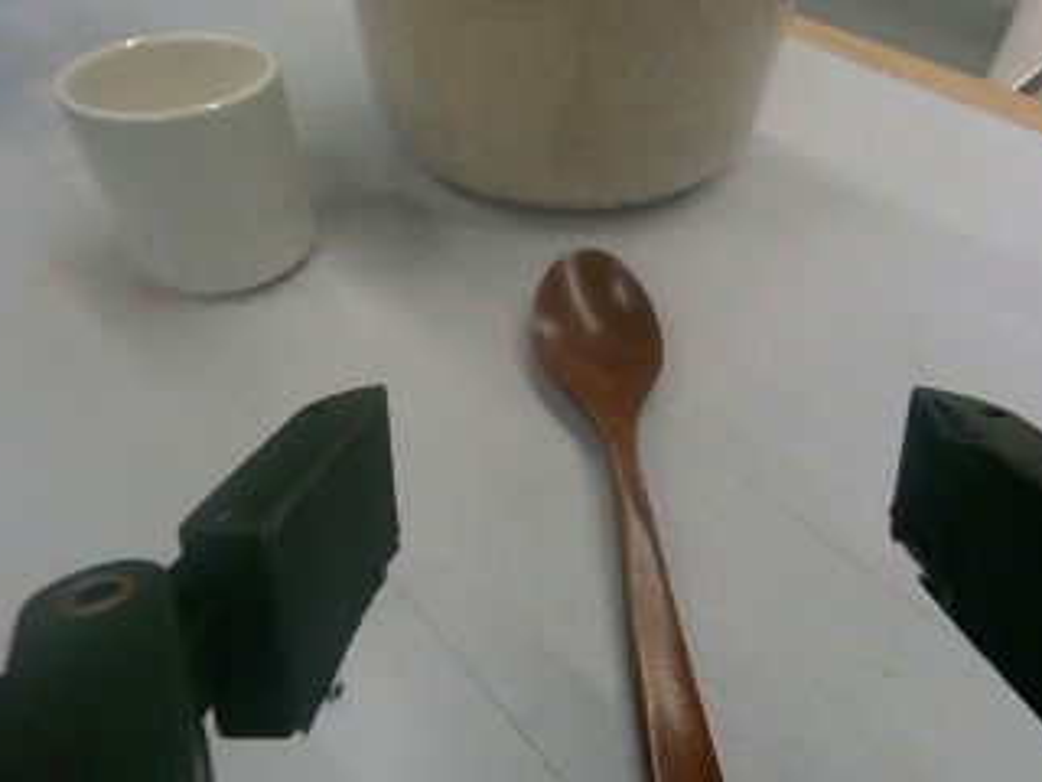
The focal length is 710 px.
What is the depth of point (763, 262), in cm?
27.7
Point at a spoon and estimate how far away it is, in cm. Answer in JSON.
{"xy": [594, 324], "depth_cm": 22.3}
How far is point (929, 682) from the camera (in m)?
0.17
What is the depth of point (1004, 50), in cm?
152.6
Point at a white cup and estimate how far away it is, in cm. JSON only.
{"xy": [193, 112], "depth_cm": 20.0}
